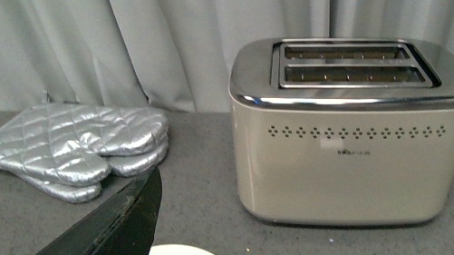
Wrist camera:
Which gripper side, left or right, should face away from the toaster for a sideways push, as the camera sees it? -> left
If you stood where the camera is, facing the same way, which way, left or right, would you turn your head to look straight at the toaster? -> right
